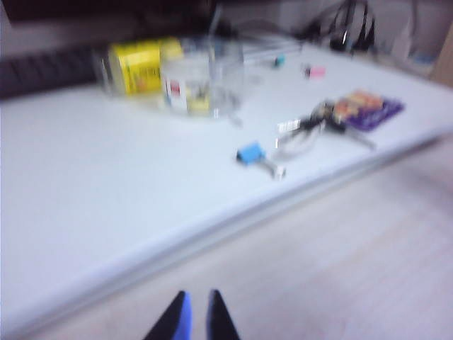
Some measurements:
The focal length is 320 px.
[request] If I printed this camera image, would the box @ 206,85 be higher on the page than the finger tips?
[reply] Yes.
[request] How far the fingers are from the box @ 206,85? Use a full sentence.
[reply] The straight-line distance between the gripper tips and the box @ 206,85 is 293mm.
